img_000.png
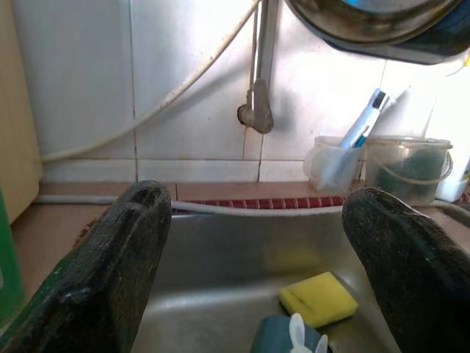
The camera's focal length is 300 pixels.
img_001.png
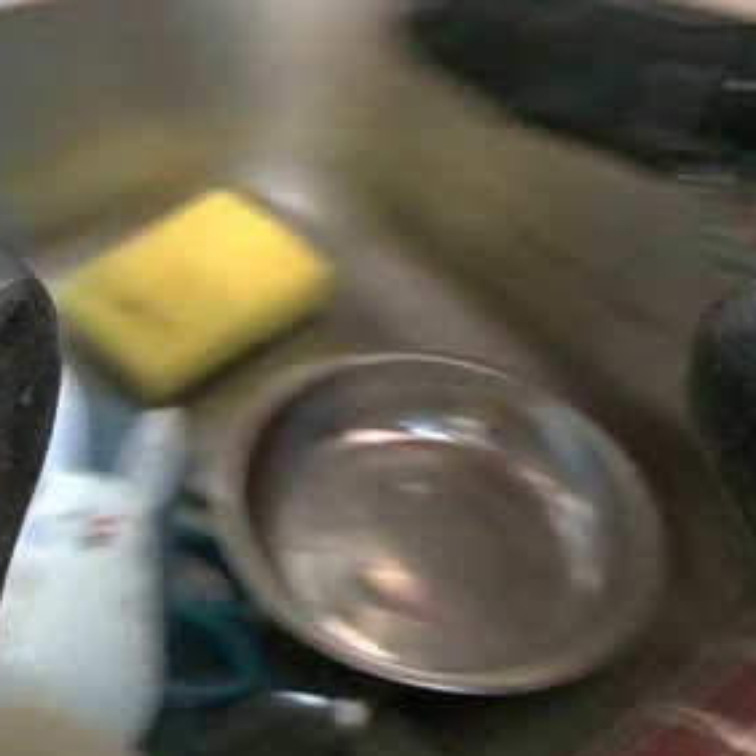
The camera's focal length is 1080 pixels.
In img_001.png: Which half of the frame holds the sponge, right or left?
left
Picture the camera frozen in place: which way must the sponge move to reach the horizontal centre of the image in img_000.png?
left
